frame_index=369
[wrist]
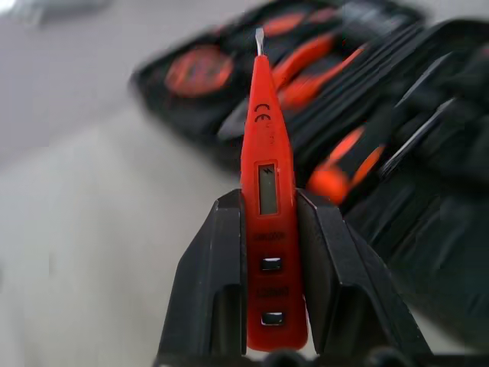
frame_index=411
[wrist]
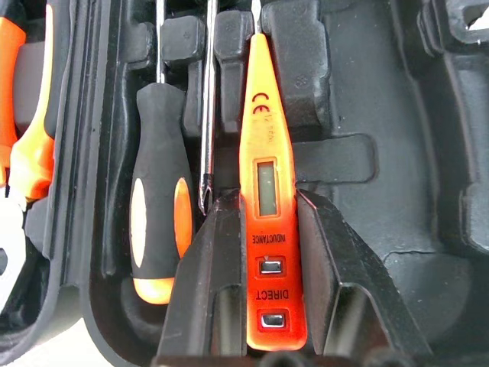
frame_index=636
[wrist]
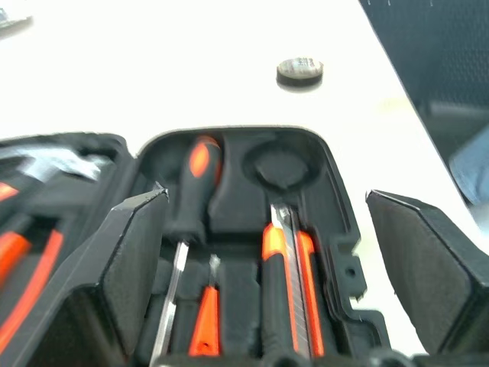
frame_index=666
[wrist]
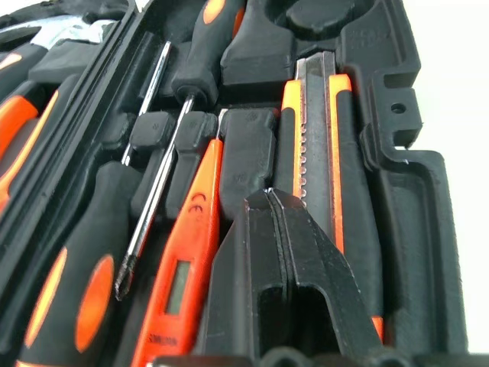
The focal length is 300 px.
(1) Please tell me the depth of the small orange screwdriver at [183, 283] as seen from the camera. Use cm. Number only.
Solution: 9.5
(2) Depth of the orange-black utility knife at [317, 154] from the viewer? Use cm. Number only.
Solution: 11.1
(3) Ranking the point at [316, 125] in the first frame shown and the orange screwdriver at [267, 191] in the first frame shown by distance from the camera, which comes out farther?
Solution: point at [316, 125] in the first frame shown
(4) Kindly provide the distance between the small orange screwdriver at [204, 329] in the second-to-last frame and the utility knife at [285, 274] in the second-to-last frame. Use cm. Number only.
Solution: 4.6
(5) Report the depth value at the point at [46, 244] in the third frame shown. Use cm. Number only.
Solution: 17.5
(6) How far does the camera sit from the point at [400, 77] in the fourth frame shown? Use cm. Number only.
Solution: 11.3
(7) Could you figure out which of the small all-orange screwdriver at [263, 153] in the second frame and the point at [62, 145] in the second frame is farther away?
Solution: point at [62, 145] in the second frame
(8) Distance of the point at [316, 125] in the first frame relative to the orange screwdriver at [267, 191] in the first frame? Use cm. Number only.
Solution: 9.3
